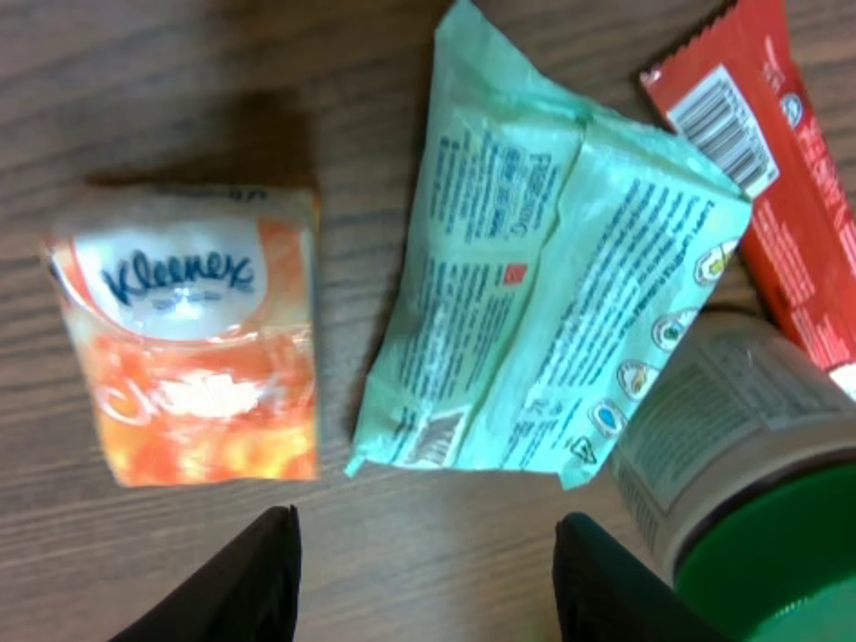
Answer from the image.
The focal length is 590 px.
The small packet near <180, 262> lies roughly 7.1 cm from the fingertips.
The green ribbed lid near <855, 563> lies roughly 8.4 cm from the fingertips.
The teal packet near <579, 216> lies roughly 7.2 cm from the fingertips.
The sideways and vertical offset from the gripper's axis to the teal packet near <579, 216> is 3.1 cm right and 4.0 cm up.
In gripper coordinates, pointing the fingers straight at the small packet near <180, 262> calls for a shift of 5.0 cm left and 3.4 cm up.
